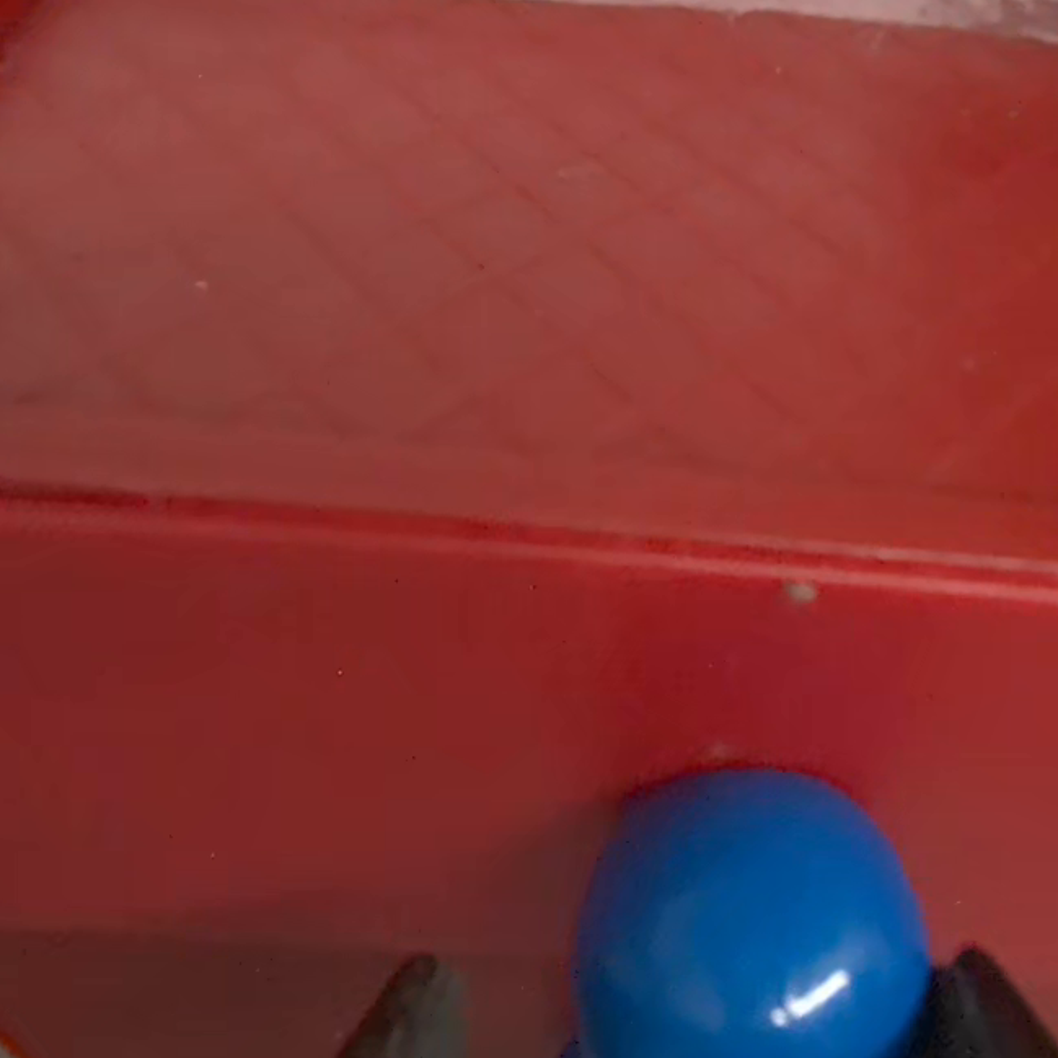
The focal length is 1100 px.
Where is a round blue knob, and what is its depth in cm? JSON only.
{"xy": [747, 969], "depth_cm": 8.1}
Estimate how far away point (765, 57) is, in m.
0.13
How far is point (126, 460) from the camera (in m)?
0.07
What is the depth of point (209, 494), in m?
0.07
